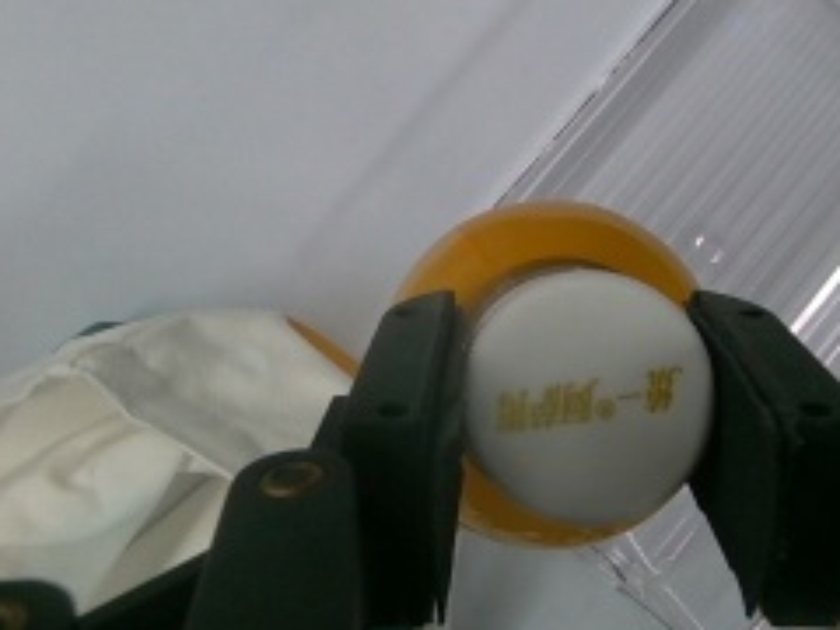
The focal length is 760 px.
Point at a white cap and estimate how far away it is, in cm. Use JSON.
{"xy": [589, 365], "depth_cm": 8.9}
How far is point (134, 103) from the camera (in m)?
0.306
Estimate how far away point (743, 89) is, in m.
0.329
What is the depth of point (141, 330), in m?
0.221
